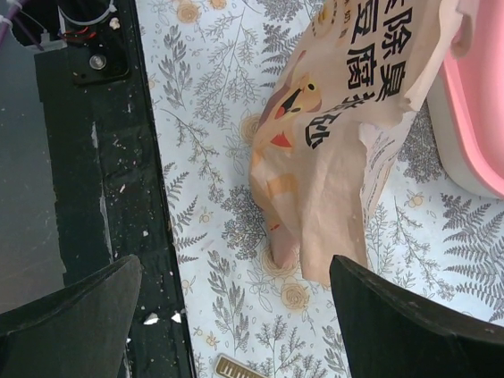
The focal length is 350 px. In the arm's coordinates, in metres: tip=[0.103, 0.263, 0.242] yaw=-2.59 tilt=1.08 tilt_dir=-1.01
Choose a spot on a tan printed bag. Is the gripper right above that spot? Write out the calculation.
Tan printed bag: at (364, 66)
Going straight down, the gripper lands at: (241, 280)
Error right in the image ≈ 0.081 m
Error up in the image ≈ 0.131 m
Image right, in the arm's axes = (cos(yaw), sin(yaw)) = (cos(-2.59), sin(-2.59)) = (-0.852, -0.524)
Image up, in the arm's axes = (-sin(yaw), cos(yaw)) = (0.524, -0.852)
Move = error right × image right + error up × image up = 0.081 × (-0.852, -0.524) + 0.131 × (0.524, -0.852) = (0.000, -0.154) m
Target = tip + move = (0.103, 0.263) + (0.000, -0.154) = (0.103, 0.109) m
Length of the move = √(0.000² + (-0.154)²) = 0.154 m
Lined up (within 0.02 m)? 0.154 ≥ 0.02, so no
